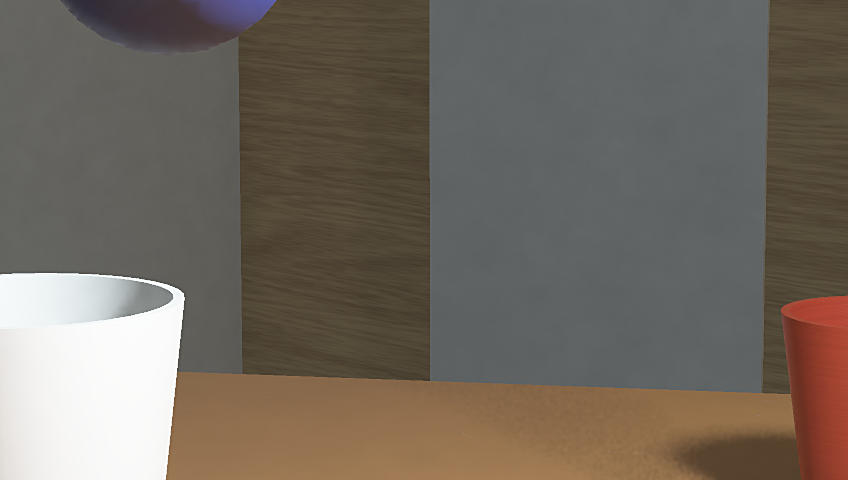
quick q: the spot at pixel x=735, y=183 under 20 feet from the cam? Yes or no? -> Yes.
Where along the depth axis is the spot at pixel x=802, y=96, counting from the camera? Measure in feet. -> 12.7 feet.
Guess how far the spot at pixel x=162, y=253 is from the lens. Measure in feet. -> 15.4 feet.
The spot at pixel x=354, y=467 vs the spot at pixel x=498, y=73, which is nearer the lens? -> The spot at pixel x=354, y=467.
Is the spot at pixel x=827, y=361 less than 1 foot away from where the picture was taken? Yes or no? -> No.
